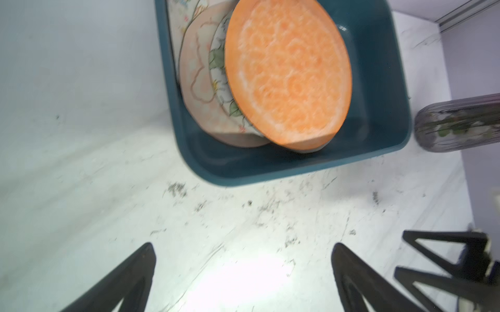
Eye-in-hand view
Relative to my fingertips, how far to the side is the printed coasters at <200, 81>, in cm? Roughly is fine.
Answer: 6 centimetres to the left
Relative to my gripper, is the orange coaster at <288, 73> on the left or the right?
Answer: Right
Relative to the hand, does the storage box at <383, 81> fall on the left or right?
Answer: Right
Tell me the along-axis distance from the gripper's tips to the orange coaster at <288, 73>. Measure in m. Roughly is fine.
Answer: 0.20 metres
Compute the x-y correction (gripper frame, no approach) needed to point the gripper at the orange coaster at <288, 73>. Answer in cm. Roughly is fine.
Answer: 6 centimetres to the right / 7 centimetres up
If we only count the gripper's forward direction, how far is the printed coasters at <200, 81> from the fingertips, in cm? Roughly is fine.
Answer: 17 centimetres
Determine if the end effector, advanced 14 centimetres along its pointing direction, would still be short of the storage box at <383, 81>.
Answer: Yes
